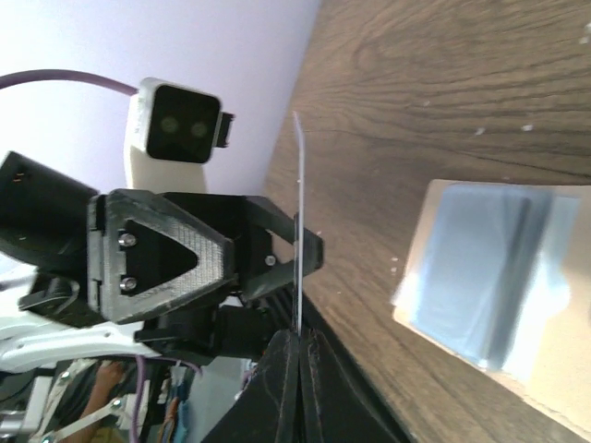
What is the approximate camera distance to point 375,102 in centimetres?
36.5

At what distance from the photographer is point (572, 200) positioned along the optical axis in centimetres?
17.1

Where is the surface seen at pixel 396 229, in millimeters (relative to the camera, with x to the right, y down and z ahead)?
(83, 6, 290)

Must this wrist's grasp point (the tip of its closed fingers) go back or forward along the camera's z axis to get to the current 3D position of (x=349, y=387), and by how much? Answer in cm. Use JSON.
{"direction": "back", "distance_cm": 3.1}

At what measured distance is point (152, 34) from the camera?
59.9cm

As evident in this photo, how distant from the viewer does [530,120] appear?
20.3 cm

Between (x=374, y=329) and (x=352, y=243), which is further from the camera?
(x=352, y=243)

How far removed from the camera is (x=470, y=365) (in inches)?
7.96

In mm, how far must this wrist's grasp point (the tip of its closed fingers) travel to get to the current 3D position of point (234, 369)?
524

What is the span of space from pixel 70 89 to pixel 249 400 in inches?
26.67

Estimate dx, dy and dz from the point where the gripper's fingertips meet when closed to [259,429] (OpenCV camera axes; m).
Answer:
(-0.007, -0.004, -0.042)

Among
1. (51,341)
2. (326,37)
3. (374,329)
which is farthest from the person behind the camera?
(326,37)

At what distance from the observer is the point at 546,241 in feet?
0.563

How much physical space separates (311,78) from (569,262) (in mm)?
475

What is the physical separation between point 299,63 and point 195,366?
655mm

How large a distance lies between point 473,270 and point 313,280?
21.8 cm

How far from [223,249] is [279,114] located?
1.950 ft

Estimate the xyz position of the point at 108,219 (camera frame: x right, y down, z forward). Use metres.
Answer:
(-0.091, -0.001, 0.176)

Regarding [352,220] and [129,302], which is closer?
[129,302]

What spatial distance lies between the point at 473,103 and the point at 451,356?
0.550ft

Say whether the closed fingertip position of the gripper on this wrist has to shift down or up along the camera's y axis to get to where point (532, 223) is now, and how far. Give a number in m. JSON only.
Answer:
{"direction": "up", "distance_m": 0.033}

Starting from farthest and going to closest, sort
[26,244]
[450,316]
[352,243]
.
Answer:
[352,243]
[26,244]
[450,316]

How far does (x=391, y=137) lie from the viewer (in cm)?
32.5

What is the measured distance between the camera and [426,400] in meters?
0.225

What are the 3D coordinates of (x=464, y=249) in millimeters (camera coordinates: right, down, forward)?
(99, 16, 208)

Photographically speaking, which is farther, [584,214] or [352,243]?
[352,243]

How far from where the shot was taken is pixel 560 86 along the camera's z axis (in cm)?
19.2
